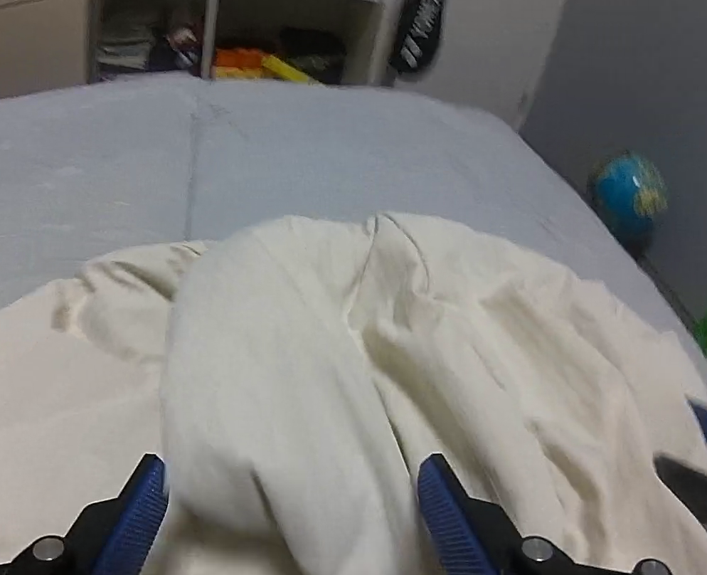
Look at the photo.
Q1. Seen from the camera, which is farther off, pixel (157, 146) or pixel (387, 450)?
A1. pixel (157, 146)

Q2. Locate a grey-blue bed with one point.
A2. (11, 228)

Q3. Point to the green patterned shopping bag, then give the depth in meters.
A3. no green patterned shopping bag visible

